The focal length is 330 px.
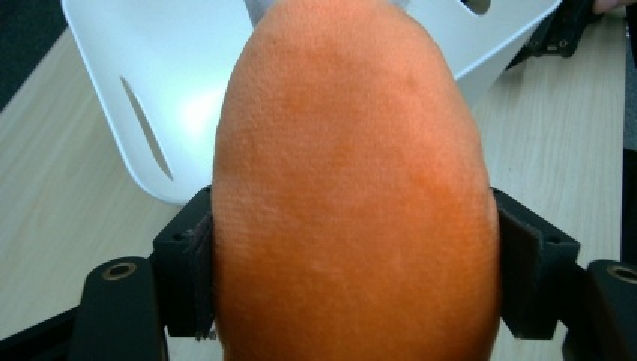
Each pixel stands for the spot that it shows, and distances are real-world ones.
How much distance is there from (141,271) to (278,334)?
0.097 ft

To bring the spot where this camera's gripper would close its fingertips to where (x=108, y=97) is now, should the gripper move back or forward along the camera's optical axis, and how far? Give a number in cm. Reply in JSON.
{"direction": "forward", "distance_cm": 6.1}

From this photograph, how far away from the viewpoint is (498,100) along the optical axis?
32.0 centimetres

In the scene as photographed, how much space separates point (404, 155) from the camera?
0.216 ft

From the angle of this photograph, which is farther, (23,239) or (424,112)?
(23,239)

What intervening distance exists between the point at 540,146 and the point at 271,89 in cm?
31.7

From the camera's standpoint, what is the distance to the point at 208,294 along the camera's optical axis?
2.88 inches

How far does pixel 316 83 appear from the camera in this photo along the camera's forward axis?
0.225 ft

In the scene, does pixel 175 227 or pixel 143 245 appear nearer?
pixel 175 227

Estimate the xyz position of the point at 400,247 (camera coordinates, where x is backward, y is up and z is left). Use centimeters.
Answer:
(-6.5, -1.3, -1.6)

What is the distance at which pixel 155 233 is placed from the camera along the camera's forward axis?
290 millimetres

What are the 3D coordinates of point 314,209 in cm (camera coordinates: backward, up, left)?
(-6.5, -0.6, 0.1)

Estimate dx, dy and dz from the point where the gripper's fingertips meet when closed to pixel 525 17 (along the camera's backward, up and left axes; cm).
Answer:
(-9.9, 11.5, -12.6)

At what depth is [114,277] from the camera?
0.062 metres

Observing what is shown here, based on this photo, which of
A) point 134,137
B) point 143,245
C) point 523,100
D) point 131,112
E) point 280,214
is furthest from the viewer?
point 523,100

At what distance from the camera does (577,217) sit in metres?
0.277

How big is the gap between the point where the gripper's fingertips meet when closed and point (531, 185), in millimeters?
250

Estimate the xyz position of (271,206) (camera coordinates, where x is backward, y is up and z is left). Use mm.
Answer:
(-66, -5, 10)

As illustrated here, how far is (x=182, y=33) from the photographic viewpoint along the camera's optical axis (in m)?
0.279

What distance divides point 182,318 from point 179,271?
1.1 cm

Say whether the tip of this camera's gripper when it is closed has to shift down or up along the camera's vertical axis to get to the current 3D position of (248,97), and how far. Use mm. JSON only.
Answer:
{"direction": "up", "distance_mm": 26}

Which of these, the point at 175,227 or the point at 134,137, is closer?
the point at 175,227

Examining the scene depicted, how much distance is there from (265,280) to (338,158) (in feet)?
0.094

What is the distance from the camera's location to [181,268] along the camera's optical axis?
0.066m

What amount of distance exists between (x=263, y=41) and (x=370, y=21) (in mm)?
24

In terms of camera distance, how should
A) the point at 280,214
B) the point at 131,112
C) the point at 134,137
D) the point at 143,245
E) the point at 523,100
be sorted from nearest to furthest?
the point at 280,214 < the point at 134,137 < the point at 131,112 < the point at 143,245 < the point at 523,100

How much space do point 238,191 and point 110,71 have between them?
0.612 feet
